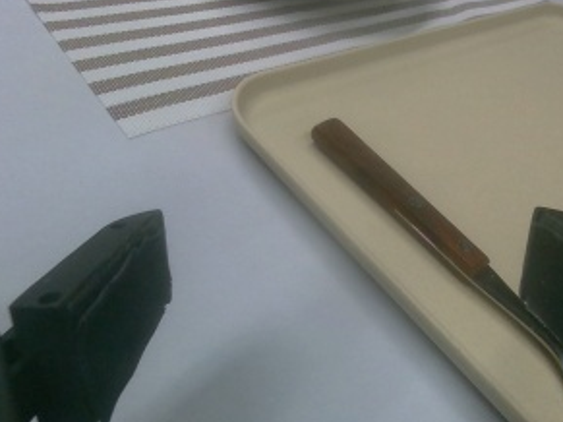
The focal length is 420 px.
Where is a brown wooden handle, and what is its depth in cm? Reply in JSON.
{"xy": [341, 146], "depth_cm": 19.9}
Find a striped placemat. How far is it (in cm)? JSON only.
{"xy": [165, 33], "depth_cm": 26.0}
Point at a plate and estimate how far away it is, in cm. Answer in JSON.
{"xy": [525, 111], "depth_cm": 27.3}
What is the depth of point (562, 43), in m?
0.359
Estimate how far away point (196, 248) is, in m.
0.162
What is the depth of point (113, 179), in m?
0.178
